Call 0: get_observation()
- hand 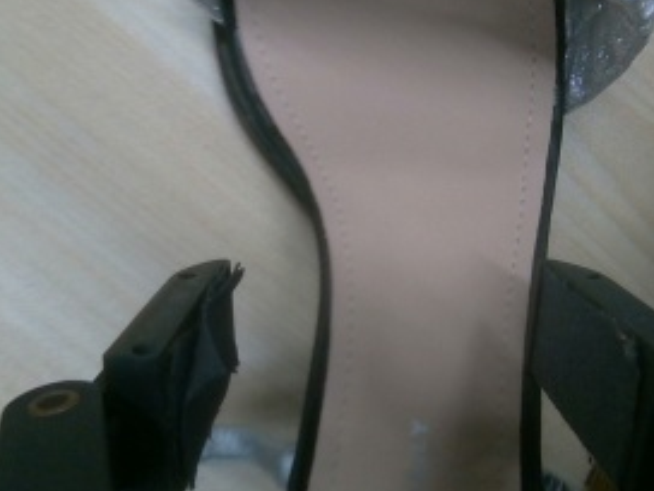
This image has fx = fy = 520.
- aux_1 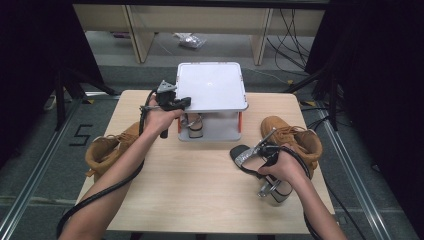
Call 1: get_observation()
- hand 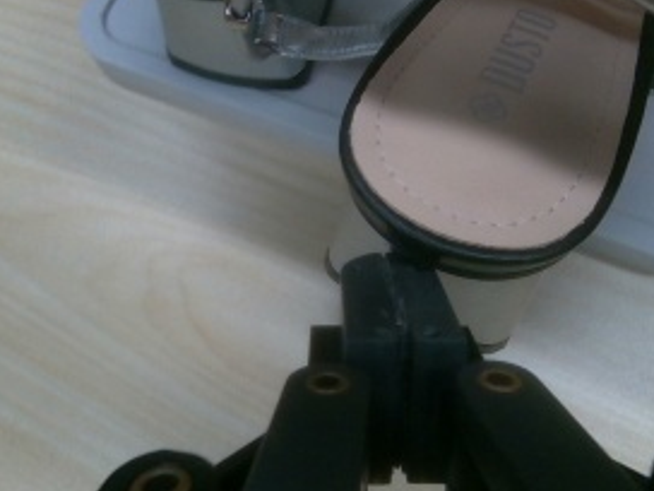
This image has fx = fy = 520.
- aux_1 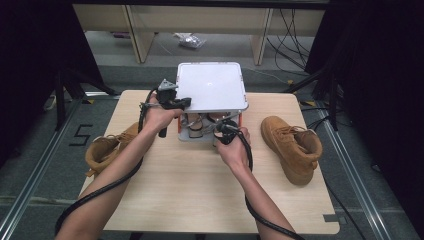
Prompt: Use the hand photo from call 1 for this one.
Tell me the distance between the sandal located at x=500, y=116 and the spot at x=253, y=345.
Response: 0.104m

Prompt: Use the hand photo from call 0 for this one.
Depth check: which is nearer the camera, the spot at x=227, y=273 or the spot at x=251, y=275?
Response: the spot at x=227, y=273

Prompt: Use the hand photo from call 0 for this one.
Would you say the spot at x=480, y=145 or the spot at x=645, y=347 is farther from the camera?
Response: the spot at x=480, y=145

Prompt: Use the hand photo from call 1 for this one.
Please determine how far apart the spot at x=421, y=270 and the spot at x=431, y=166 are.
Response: 0.019m

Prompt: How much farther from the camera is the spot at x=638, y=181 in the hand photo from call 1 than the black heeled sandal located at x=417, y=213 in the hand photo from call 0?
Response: 0.030m

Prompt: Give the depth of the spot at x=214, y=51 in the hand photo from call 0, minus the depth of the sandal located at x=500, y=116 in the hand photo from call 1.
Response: 0.035m

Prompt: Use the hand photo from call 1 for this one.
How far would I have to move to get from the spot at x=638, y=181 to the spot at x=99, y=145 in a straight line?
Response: 0.184m

